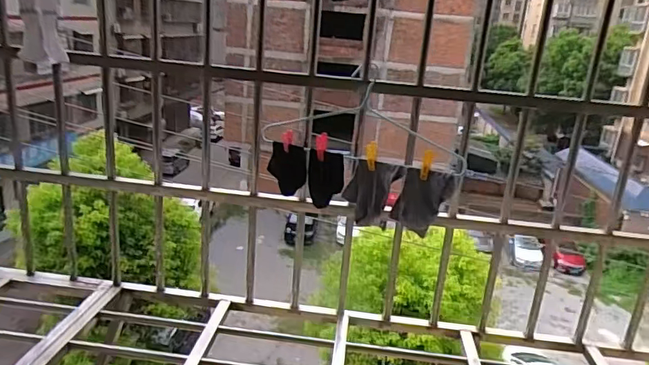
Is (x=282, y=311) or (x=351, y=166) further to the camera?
(x=282, y=311)

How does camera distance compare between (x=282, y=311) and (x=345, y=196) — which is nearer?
(x=345, y=196)

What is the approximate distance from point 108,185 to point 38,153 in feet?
2.556

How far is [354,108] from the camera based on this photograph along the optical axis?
1017mm

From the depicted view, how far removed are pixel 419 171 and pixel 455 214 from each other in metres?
0.189

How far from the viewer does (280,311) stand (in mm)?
1138

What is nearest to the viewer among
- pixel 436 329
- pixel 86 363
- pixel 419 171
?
pixel 419 171

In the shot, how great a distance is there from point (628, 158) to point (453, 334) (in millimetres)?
526

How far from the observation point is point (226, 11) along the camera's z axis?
41.07 inches

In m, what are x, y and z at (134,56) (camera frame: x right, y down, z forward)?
(-0.423, -0.281, 1.094)

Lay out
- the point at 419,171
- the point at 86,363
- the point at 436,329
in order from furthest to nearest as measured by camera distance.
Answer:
the point at 436,329 → the point at 86,363 → the point at 419,171

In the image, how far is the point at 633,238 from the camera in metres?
1.020

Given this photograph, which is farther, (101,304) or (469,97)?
(101,304)

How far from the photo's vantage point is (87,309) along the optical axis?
1.034m

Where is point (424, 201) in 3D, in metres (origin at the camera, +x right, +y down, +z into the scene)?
(0.183, 0.035, 0.892)

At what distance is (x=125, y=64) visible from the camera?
3.636ft

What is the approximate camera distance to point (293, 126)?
1.003m

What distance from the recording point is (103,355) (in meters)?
1.031

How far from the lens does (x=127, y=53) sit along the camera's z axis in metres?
1.076

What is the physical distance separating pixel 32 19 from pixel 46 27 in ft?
0.111

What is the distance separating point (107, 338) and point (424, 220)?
72.0cm

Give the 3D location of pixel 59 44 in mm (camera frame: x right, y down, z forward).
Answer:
(-469, -244, 871)

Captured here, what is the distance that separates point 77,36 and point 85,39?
20 millimetres
